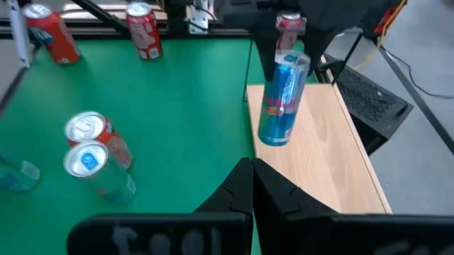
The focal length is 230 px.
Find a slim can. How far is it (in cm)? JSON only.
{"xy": [90, 165], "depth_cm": 29.0}
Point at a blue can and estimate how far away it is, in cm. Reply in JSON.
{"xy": [282, 93], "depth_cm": 31.0}
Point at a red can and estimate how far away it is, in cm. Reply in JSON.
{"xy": [46, 25], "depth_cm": 47.8}
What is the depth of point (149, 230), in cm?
3.4
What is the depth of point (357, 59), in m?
2.002
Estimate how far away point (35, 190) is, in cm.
39.5
